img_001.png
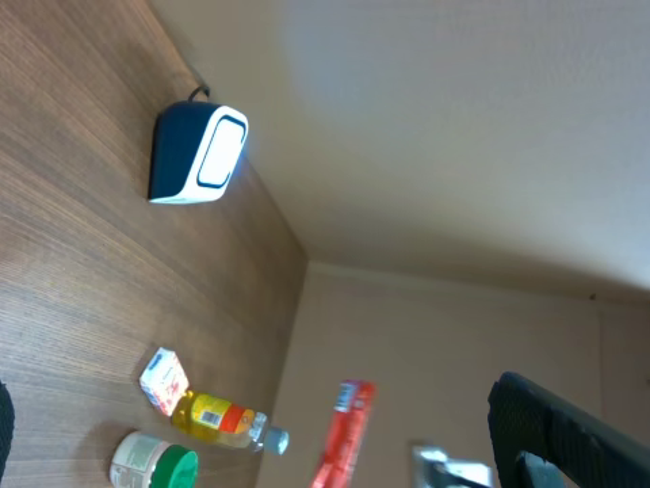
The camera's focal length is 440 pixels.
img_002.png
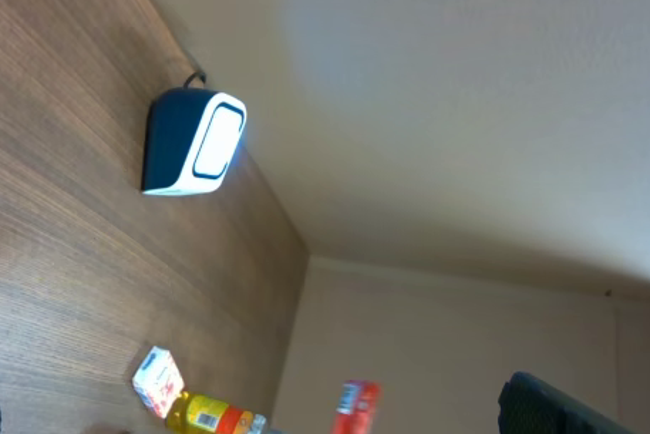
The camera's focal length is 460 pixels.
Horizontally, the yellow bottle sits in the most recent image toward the left.
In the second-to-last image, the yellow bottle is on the left.
